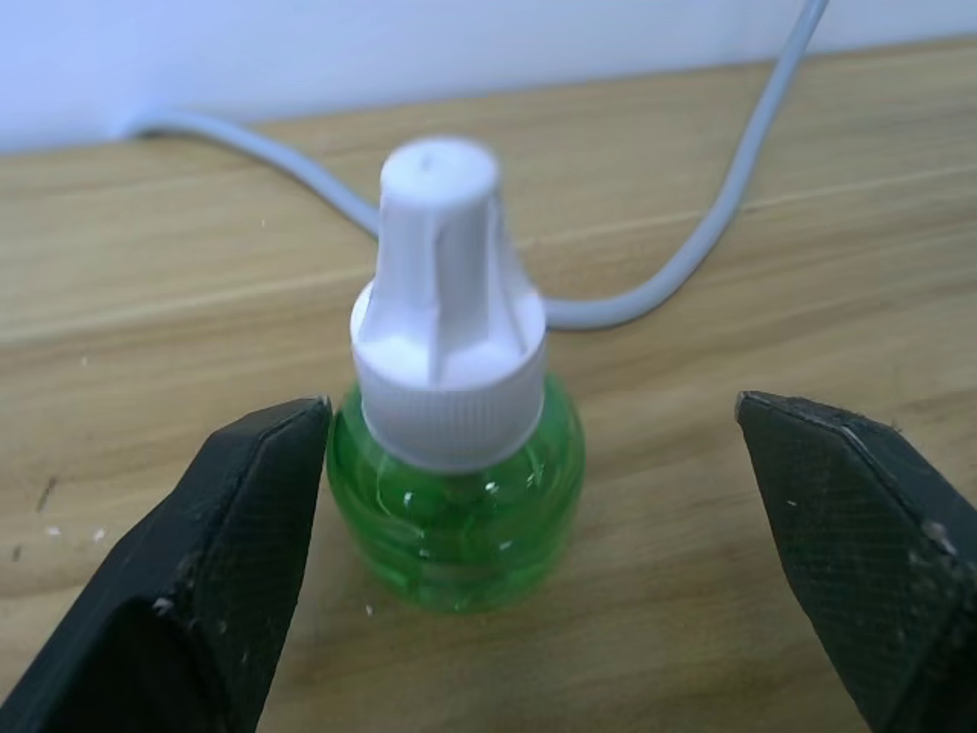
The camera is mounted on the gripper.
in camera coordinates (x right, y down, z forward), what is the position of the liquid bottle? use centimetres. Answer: [-0.4, 1.2, 8.2]
